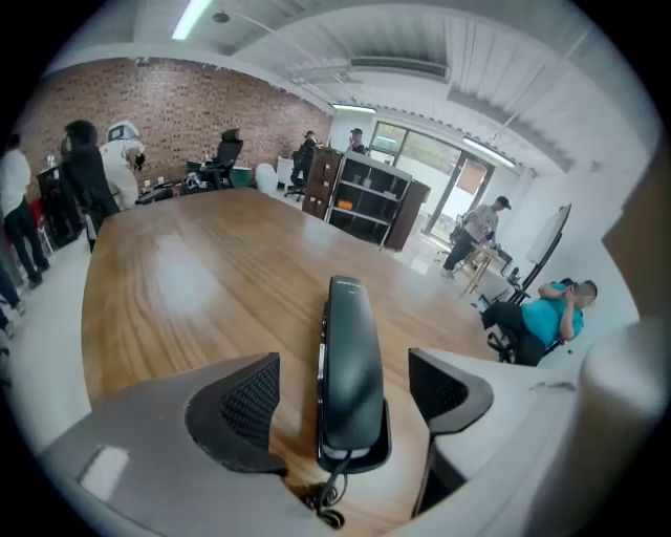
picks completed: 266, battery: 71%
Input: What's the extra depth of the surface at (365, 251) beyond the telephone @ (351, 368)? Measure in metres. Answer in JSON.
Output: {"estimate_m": 0.283}
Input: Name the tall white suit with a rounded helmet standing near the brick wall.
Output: astronaut suit
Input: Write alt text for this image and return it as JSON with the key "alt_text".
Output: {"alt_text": "Fisheye view of a busy office with a brick wall, a large wooden table and several people in the background"}
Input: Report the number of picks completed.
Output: 266 picks
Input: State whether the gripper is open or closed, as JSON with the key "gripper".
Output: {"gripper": "open"}
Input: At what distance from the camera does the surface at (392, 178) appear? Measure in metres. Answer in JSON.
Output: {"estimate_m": 1.660}
